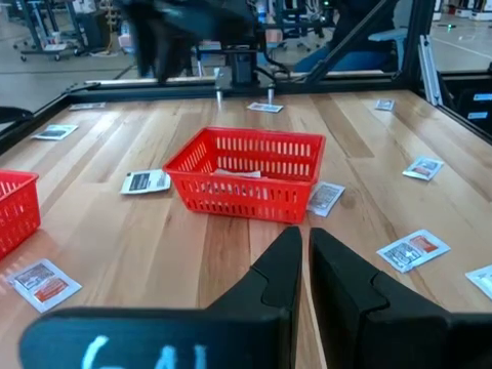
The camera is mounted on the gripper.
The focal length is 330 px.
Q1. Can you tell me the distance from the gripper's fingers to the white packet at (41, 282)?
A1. Approximately 28.0 cm

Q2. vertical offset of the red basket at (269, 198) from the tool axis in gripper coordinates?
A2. Down 6.3 cm

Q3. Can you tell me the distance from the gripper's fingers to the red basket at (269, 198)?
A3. Approximately 20.8 cm

